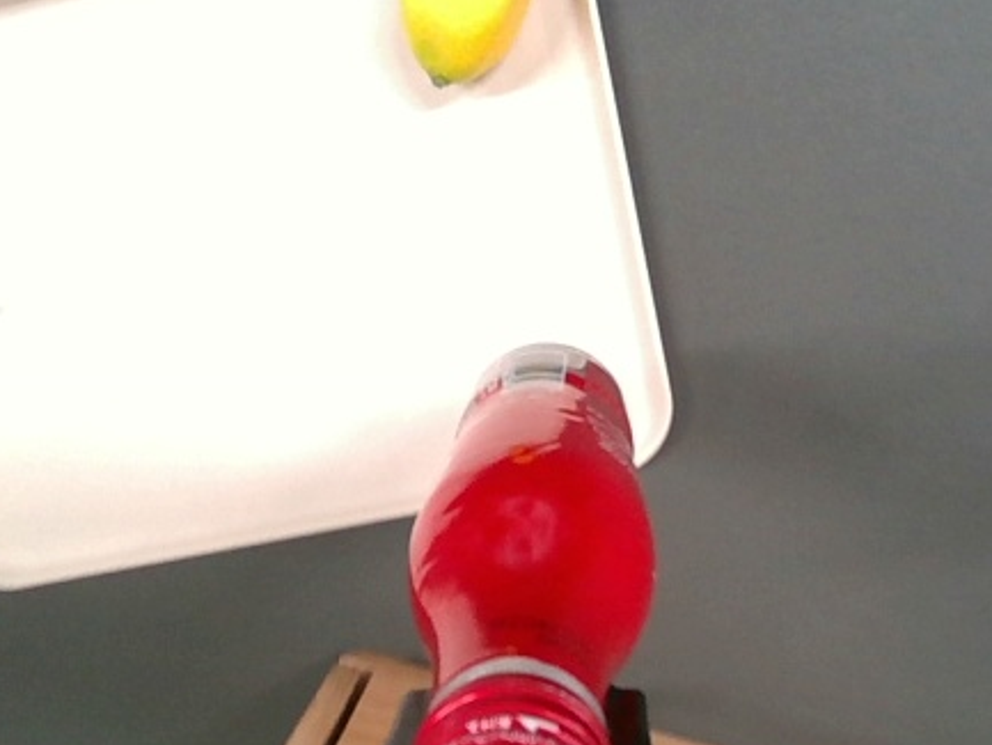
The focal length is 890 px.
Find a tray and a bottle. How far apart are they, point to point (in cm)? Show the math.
Tray: at (179, 269), depth: about 40.9 cm
Bottle: at (530, 537), depth: about 15.9 cm
Offset in the image plane: about 19.9 cm
Depth offset = 40.9 - 15.9 = 25.0 cm
Distance = sqrt(offset in the image plane^2 + depth offset^2) = sqrt(19.9^2 + 25.0^2) = 32.0 cm
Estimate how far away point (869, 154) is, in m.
0.388
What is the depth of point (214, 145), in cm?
39.5
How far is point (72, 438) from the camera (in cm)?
43.0
